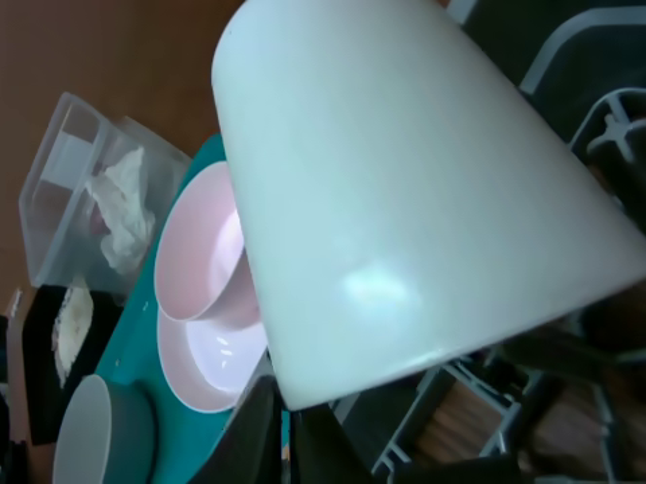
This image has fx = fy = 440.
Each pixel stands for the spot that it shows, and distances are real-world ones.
> How far do you reckon pixel x=454, y=113 is from pixel x=141, y=416?
37.2 cm
> How far do you reckon pixel x=596, y=383 is from pixel x=73, y=244?
42.7 cm
> How far do you reckon pixel x=182, y=296 is from pixel x=284, y=330?
26.6 cm
> At what distance from the camera does pixel x=73, y=244 appear?
41.2 cm
